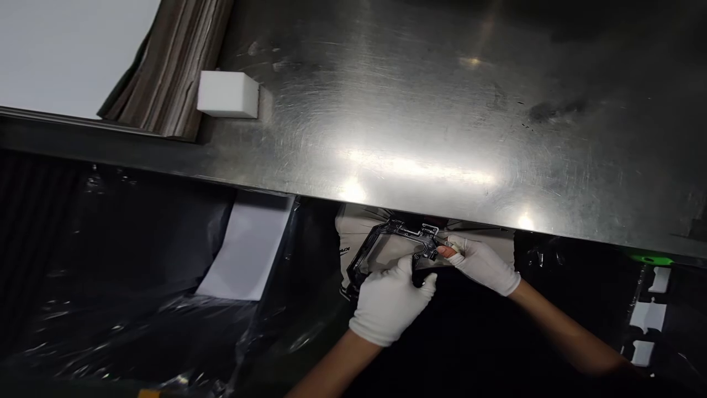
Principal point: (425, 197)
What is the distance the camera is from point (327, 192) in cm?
23.2

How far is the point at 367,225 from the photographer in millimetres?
419

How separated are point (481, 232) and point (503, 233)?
0.221 ft

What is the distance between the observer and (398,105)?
0.240 metres

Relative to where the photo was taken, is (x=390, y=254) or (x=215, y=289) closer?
(x=390, y=254)

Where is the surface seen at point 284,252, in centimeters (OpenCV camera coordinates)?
(-27.0, 13.9, 34.4)

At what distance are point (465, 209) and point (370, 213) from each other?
0.267 metres

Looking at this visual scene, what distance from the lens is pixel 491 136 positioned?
24.7cm

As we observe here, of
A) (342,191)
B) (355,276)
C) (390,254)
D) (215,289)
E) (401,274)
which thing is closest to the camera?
(342,191)

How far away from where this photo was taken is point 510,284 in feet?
0.881

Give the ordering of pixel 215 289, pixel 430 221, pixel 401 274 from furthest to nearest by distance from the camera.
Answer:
pixel 215 289
pixel 430 221
pixel 401 274

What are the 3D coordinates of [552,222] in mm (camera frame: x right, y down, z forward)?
(179, 46, 254)

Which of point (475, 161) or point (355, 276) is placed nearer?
point (475, 161)

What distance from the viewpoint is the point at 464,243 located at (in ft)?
0.998

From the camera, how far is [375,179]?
0.235m

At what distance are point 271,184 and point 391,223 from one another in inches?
7.91

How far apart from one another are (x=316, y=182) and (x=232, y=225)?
637 millimetres

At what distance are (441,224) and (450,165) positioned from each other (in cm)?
24.8

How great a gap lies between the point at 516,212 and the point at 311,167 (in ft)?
0.927

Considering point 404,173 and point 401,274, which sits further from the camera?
point 401,274

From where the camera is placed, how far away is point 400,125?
239 millimetres

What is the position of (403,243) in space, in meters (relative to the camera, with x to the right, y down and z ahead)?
(-0.050, 0.139, 0.411)

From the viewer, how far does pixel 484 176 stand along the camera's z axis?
24.5 centimetres
